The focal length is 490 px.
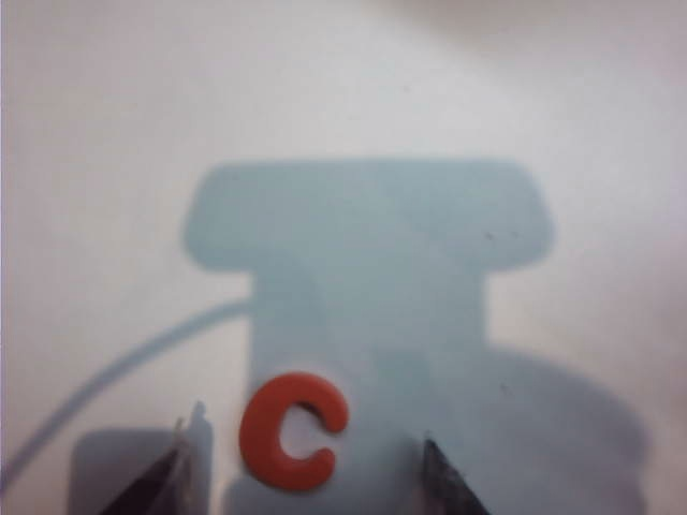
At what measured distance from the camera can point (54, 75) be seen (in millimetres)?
120

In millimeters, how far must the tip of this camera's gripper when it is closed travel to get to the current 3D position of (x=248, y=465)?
19

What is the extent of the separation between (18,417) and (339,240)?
8.4cm

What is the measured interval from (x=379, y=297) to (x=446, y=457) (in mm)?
36

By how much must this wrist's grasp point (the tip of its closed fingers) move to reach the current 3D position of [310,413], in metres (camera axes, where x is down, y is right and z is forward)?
(-0.002, 0.000, 0.013)

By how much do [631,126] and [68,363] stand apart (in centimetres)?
13.9

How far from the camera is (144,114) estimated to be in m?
0.117

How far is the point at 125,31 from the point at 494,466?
13.2cm

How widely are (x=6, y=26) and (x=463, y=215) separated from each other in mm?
123

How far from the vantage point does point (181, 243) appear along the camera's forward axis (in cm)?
11.4

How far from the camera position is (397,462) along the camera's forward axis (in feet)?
0.348

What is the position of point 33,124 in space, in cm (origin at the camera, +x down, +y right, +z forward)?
(-3.2, -7.7, 11.9)

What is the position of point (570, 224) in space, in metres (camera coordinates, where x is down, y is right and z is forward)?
(-0.007, 0.049, 0.108)

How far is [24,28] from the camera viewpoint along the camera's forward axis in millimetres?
121

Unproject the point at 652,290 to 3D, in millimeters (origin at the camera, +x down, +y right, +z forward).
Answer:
(7, 65, 106)

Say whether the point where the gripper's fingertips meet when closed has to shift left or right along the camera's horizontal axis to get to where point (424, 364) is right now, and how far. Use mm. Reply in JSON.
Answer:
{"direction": "right", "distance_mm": 25}

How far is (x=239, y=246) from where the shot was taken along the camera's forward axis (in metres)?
0.113

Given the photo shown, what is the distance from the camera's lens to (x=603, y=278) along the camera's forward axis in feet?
0.351

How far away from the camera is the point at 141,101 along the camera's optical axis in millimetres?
118

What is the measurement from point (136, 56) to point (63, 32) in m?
0.020

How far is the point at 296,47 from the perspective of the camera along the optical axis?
11.6 centimetres
